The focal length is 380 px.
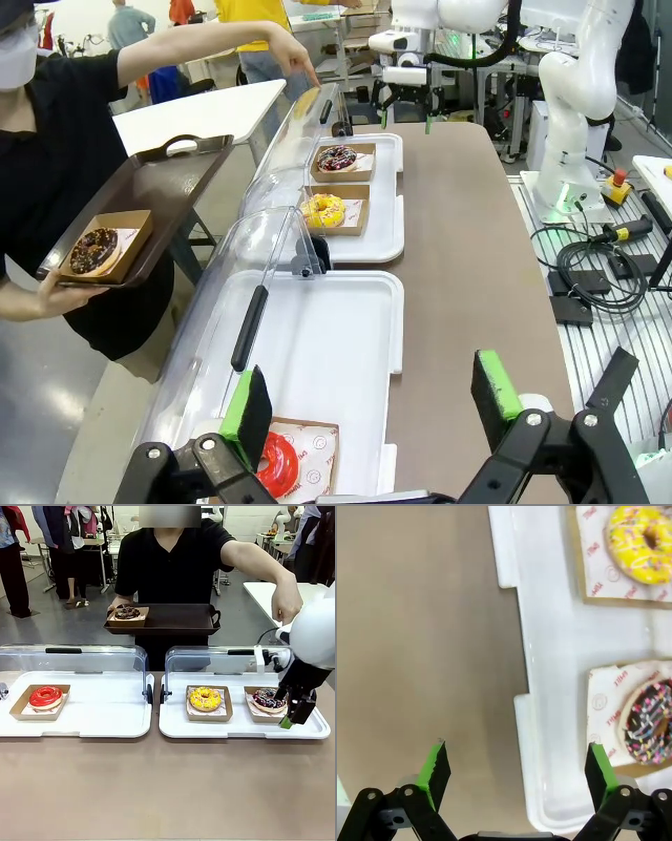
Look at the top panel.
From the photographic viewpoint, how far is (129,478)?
74mm

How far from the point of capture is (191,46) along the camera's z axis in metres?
0.603

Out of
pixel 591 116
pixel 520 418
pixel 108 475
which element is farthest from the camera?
pixel 108 475

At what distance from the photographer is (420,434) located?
43.6 cm

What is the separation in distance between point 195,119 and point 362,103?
122.9 centimetres

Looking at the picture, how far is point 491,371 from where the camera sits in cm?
11.0

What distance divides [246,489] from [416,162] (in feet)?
2.848

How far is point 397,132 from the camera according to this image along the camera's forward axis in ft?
3.251

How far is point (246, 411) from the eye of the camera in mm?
109

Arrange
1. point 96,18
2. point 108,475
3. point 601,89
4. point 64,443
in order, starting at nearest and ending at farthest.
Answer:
point 601,89 < point 108,475 < point 64,443 < point 96,18

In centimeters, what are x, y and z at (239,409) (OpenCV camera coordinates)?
(-2.9, 4.7, 10.8)

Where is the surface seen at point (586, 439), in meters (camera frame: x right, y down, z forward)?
(0.063, 0.046, 0.072)

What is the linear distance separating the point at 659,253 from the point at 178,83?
3.559 m

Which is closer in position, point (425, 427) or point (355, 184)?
point (425, 427)

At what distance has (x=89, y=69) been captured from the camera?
526mm

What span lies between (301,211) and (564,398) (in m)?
0.478

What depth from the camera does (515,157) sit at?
2.167 m

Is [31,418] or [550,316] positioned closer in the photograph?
[550,316]

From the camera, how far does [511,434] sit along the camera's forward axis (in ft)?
0.263

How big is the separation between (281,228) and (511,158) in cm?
212.3

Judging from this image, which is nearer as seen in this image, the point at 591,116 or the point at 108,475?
the point at 591,116

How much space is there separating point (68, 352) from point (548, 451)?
2.324 metres

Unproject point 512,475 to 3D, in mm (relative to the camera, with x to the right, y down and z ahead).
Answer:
(38, 47, 67)
